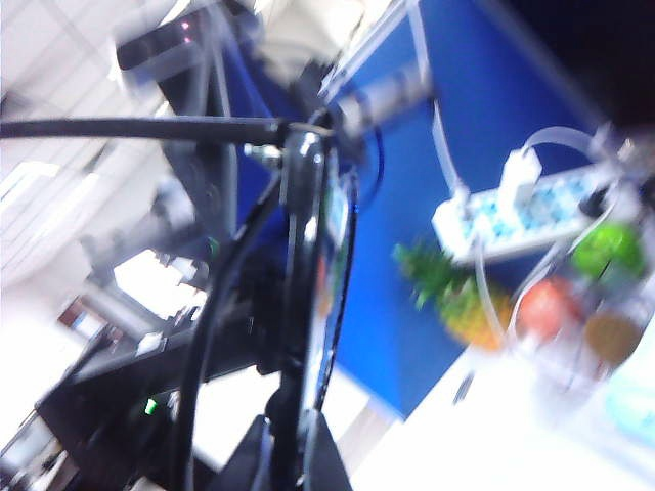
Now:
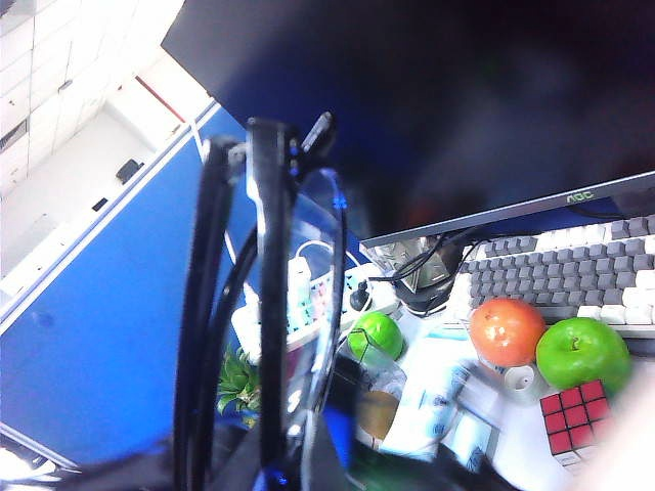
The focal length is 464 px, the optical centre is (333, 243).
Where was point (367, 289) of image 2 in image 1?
[609, 193]
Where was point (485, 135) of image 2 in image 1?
out of view
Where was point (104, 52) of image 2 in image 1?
out of view
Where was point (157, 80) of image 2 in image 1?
out of view
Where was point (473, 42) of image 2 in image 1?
out of view
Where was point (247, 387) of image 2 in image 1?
[451, 286]
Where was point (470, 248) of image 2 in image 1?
out of view
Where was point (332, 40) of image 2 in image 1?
out of view
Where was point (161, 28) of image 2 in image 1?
out of view
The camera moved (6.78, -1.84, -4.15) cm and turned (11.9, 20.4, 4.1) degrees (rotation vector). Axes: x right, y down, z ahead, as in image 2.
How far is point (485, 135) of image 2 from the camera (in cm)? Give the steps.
Match in image 1: out of view, so can't triangulate
Depth ~ 40.5 cm
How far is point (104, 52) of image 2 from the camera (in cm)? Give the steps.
Match in image 1: out of view, so can't triangulate
Depth ~ 566.2 cm
